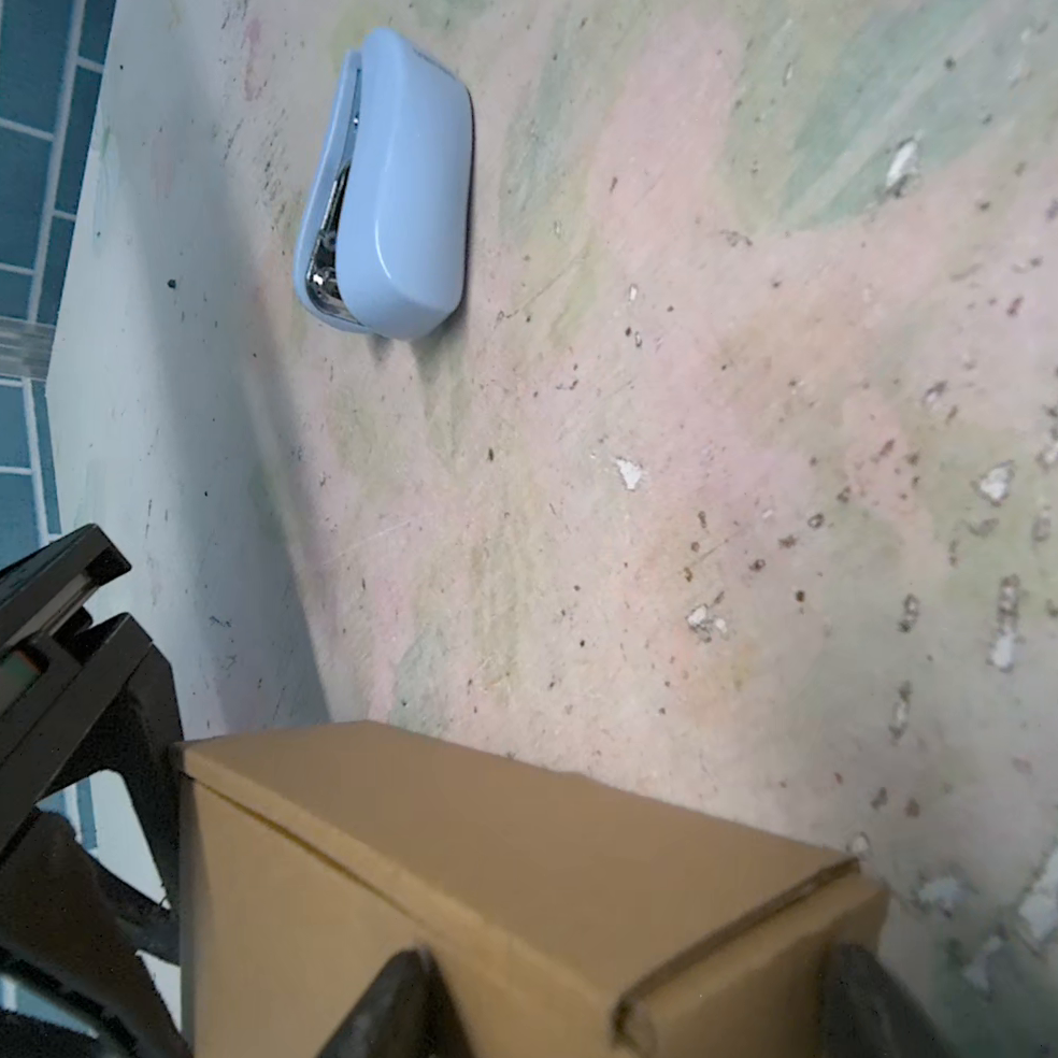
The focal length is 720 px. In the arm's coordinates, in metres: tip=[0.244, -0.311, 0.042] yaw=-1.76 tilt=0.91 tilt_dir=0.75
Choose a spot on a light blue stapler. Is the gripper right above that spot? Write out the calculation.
Light blue stapler: at (388, 192)
Where the gripper would land: (616, 983)
Offset right in the picture: about -0.077 m
Offset up in the picture: about 0.127 m
Picture right, in the arm's axes = (cos(yaw), sin(yaw)) = (cos(-1.76), sin(-1.76)) = (-0.188, -0.982)
Picture up, in the arm's axes = (-sin(yaw), cos(yaw)) = (0.982, -0.188)
Move = offset right * picture right + offset up * picture up = -0.077 * (-0.188, -0.982) + 0.127 * (0.982, -0.188) = (0.139, 0.052) m
Goal = tip + move = (0.244, -0.311) + (0.139, 0.052) = (0.383, -0.259) m
Length of the move = sqrt(0.139^2 + 0.052^2) = 0.148 m
Lined up (within 0.02 m)? 0.148 >= 0.02, so no
